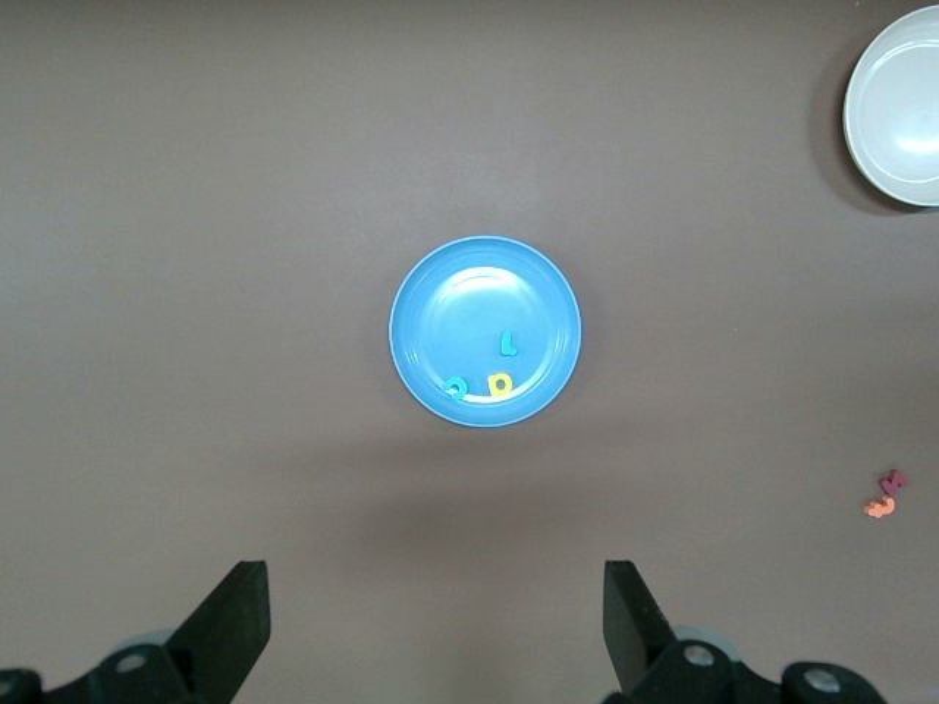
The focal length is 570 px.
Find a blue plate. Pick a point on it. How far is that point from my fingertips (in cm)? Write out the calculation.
Where the fingertips would meet: at (438, 573), depth ≈ 16.4 cm
Blue plate: at (470, 292), depth ≈ 59.6 cm
Forward = object depth - fingertip depth = 59.6 - 16.4 = 43.2 cm
Right of the fingertips ≈ 0.6 cm
Down from the fingertips ≈ -13.1 cm
Distance = √(forward² + right² + down²) = √(43.2² + 0.6² + (-13.1)²) = 45.1 cm
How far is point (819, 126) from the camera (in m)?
0.59
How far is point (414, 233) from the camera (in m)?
0.59
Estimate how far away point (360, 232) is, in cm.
58.9
